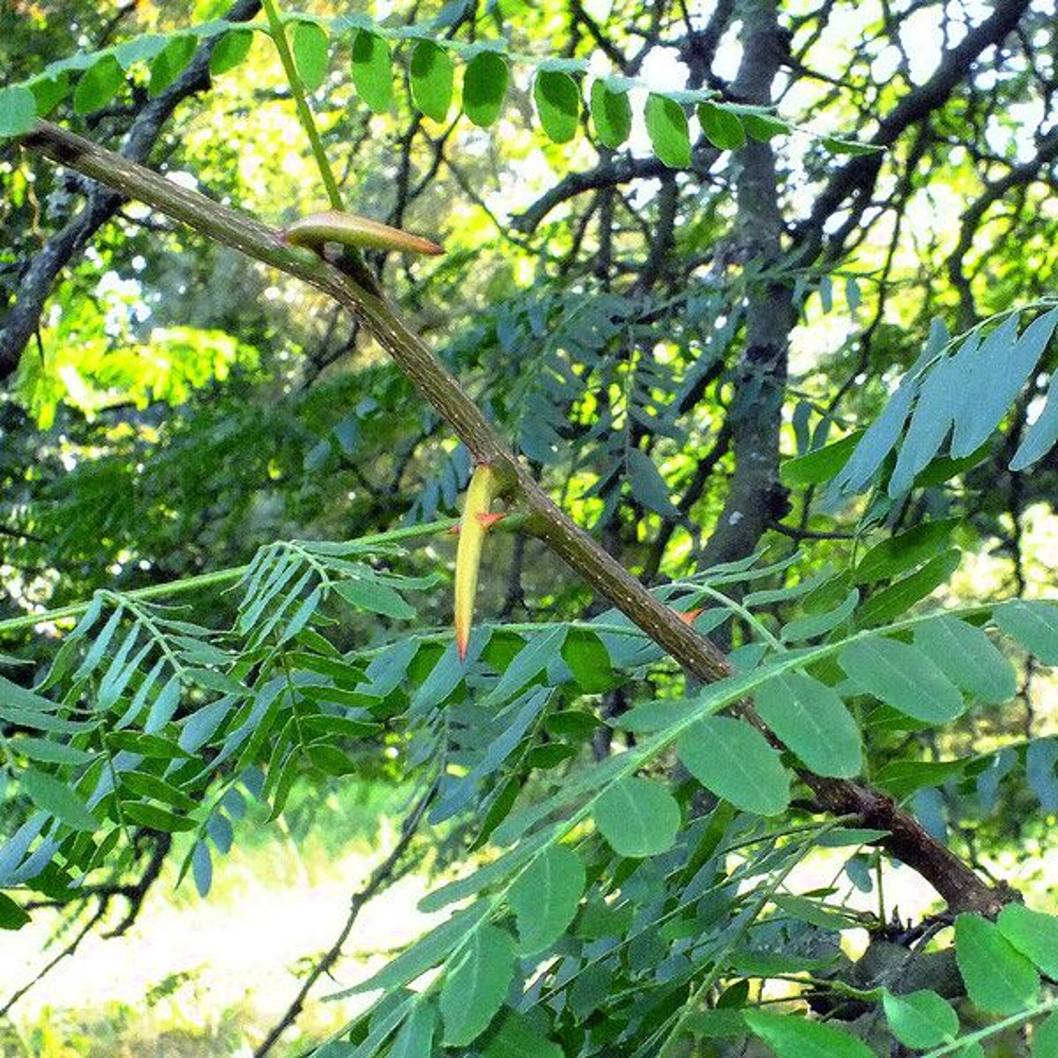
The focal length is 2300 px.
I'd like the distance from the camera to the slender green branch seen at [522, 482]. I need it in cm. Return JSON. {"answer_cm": 44.0}
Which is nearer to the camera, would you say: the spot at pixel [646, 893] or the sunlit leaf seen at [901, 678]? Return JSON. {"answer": "sunlit leaf seen at [901, 678]"}
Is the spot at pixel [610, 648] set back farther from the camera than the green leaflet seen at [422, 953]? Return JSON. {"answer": true}
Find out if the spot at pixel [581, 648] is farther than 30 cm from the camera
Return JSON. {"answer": true}
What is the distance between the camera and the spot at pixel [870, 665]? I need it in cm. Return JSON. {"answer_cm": 42.7}
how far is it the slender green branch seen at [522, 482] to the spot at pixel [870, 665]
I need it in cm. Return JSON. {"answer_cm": 7.4}
